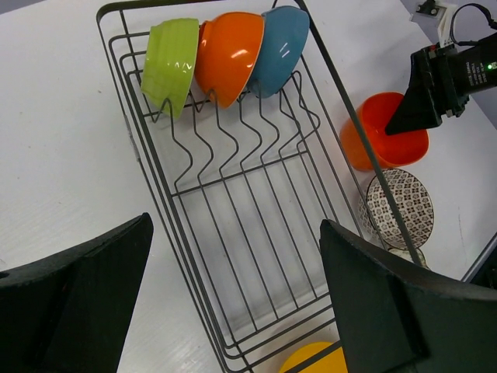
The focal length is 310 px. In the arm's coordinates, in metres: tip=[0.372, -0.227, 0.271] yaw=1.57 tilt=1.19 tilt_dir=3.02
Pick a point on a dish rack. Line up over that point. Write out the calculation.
Dish rack: at (245, 178)
Spot straight below the gripper: (188, 256)
Offset right in the image ≈ 0.072 m
Offset up in the image ≈ 0.108 m
Image right, in the arm's axes = (cos(yaw), sin(yaw)) = (cos(1.57), sin(1.57)) = (0.001, 1.000)
Image up, in the arm's axes = (-sin(yaw), cos(yaw)) = (-1.000, 0.001)
Move = offset right * image right + offset up * image up = 0.072 * (0.001, 1.000) + 0.108 * (-1.000, 0.001) = (-0.108, 0.072) m
New position = tip + move = (0.372, -0.227) + (-0.108, 0.072) = (0.264, -0.155) m
Distance to move = sqrt((-0.108)^2 + 0.072^2) = 0.130 m
Lined up already (within 0.02 m)? 0.130 >= 0.02, so no
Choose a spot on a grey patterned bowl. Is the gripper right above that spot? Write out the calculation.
Grey patterned bowl: at (409, 193)
Spot straight below the gripper: (188, 256)
Offset right in the image ≈ 0.322 m
Offset up in the image ≈ 0.101 m
Image right, in the arm's axes = (cos(yaw), sin(yaw)) = (cos(1.57), sin(1.57)) = (0.001, 1.000)
Image up, in the arm's axes = (-sin(yaw), cos(yaw)) = (-1.000, 0.001)
Move = offset right * image right + offset up * image up = 0.322 * (0.001, 1.000) + 0.101 * (-1.000, 0.001) = (-0.101, 0.322) m
New position = tip + move = (0.372, -0.227) + (-0.101, 0.322) = (0.271, 0.095) m
Distance to move = sqrt((-0.101)^2 + 0.322^2) = 0.337 m
Lined up (within 0.02 m)? 0.337 >= 0.02, so no
